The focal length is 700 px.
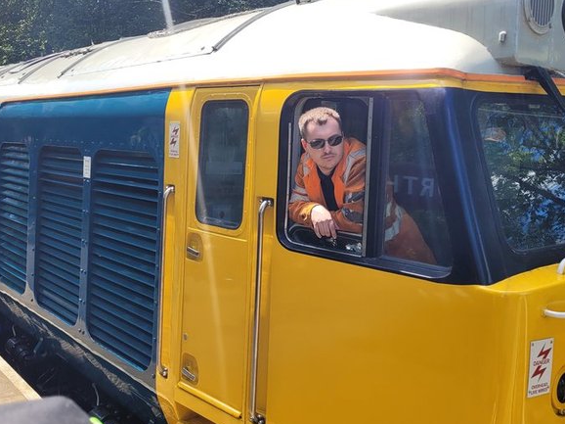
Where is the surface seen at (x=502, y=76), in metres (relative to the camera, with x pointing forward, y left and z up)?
(2.57, -0.82, 0.50)

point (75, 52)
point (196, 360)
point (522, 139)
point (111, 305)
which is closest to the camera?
point (522, 139)

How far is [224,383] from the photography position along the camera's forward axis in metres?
3.26

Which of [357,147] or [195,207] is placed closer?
[357,147]

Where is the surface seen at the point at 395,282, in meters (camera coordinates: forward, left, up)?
(2.53, -0.41, -0.25)

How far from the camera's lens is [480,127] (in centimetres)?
256

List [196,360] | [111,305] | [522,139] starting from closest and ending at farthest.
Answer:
1. [522,139]
2. [196,360]
3. [111,305]

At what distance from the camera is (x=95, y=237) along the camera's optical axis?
4458mm

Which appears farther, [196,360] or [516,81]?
[196,360]

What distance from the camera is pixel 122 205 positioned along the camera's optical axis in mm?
4158

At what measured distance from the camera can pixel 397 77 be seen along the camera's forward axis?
2.56 metres

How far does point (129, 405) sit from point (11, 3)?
15699mm

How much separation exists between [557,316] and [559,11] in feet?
3.82

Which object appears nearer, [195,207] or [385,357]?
[385,357]

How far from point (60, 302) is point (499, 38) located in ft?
12.0

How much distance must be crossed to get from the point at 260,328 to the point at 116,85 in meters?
2.06

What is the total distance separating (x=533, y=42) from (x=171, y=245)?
2.00m

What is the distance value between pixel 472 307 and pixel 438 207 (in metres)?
0.39

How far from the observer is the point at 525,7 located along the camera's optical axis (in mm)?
2486

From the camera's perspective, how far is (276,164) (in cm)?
298

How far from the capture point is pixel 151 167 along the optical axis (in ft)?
12.7

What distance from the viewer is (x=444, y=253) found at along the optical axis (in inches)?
96.6

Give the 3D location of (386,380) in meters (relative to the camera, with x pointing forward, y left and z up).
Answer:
(2.55, -0.38, -0.61)
